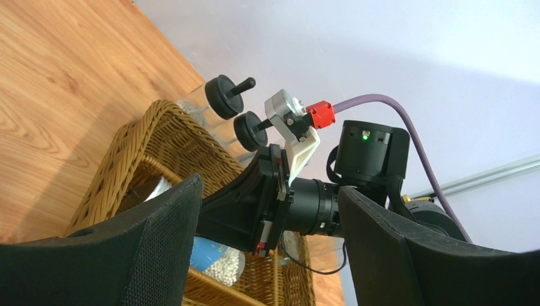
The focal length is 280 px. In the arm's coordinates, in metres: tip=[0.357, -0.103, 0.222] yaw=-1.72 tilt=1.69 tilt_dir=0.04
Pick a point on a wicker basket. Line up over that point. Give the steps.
Wicker basket: at (162, 146)
Going straight down, the gripper lands at: (53, 288)
Gap right in the image ≈ 0.005 m
Gap up in the image ≈ 0.187 m
Image right, in the arm's axes = (cos(yaw), sin(yaw)) = (cos(-1.72), sin(-1.72)) = (-0.149, -0.989)
Image up, in the arm's axes = (-sin(yaw), cos(yaw)) = (0.989, -0.149)
Move = gap right × image right + gap up × image up = 0.005 × (-0.149, -0.989) + 0.187 × (0.989, -0.149) = (0.184, -0.033) m
Target = tip + move = (0.357, -0.103) + (0.184, -0.033) = (0.541, -0.136) m
Distance to move = √(0.184² + (-0.033)²) = 0.187 m
Lined up before the move (within 0.02 m)? 0.187 ≥ 0.02, so no
